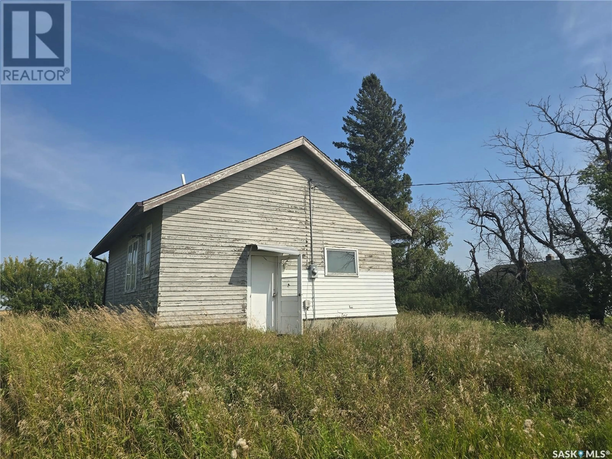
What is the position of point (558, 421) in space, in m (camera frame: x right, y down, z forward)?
(3.19, 2.43, 4.55)

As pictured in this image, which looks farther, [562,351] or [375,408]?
[562,351]

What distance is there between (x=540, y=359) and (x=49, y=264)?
29.4 m

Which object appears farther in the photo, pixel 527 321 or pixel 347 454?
pixel 527 321

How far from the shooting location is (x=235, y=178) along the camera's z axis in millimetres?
11266

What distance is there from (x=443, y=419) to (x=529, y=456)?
1237mm

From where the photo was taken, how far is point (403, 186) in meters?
29.3

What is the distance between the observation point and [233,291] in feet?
34.5

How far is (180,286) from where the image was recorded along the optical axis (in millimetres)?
9797

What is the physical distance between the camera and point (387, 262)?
44.7ft

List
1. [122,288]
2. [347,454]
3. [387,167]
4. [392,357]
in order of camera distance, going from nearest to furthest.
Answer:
1. [347,454]
2. [392,357]
3. [122,288]
4. [387,167]

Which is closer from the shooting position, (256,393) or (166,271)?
(256,393)

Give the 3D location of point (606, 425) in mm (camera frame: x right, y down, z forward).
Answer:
(3415, 2228, 4090)

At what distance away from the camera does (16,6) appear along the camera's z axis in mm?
7715

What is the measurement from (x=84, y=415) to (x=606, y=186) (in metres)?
21.0

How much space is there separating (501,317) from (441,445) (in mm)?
12293

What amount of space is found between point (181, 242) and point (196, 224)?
0.68 meters

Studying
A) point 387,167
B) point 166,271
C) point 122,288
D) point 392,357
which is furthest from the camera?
point 387,167

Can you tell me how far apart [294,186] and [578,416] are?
9.52 meters

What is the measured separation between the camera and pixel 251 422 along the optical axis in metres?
4.32

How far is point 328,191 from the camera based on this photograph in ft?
42.9

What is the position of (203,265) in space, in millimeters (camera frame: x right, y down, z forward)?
(-2913, 1015, 10242)

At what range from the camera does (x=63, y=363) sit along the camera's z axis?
5402mm
